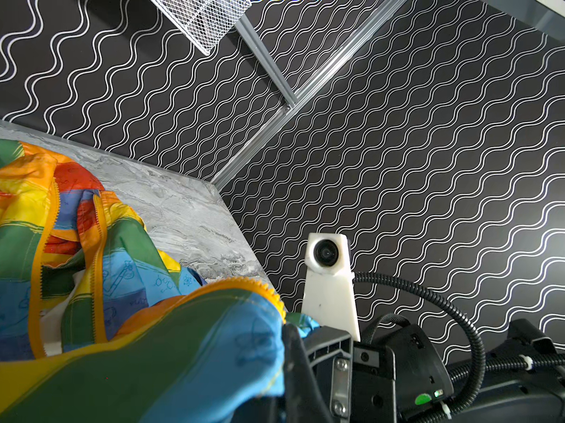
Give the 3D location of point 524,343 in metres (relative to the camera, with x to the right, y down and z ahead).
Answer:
(0.270, 0.137, 0.269)

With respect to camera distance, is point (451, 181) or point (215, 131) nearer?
point (451, 181)

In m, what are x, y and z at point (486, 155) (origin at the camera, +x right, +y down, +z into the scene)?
(0.494, -0.127, 0.562)

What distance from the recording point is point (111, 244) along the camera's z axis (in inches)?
11.41

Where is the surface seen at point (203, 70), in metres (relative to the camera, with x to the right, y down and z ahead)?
(-0.179, -0.299, 0.520)

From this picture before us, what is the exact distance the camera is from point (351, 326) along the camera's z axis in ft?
0.639

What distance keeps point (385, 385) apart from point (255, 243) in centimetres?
67.6

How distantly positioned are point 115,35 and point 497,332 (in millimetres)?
942

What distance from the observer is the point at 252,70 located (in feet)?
1.924

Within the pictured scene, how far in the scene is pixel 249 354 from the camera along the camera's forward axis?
78 mm

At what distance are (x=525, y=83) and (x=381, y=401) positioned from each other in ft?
2.461

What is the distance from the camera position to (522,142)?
534 mm

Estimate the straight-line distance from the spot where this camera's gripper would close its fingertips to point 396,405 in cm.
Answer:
12.5

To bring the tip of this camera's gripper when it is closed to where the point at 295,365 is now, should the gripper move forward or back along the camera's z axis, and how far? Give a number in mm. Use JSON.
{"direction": "back", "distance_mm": 26}

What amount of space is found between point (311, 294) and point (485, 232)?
1.857ft

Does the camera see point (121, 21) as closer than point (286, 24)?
Yes

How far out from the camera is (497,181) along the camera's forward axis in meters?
0.549

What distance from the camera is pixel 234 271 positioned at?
61.5 centimetres

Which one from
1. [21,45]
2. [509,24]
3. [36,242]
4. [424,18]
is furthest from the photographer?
[424,18]

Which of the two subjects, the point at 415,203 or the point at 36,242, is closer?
the point at 36,242

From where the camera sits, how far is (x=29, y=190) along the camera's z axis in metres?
0.231

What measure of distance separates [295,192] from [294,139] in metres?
0.172

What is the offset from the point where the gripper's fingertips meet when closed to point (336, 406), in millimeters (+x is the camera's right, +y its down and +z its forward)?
(33, 64, 52)

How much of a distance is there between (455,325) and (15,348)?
0.747 meters

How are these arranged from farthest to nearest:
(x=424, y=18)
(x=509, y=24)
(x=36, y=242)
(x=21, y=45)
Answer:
(x=424, y=18) > (x=509, y=24) > (x=21, y=45) > (x=36, y=242)

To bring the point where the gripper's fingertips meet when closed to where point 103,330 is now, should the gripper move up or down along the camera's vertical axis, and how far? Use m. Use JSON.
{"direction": "down", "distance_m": 0.071}

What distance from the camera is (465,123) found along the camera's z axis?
585 mm
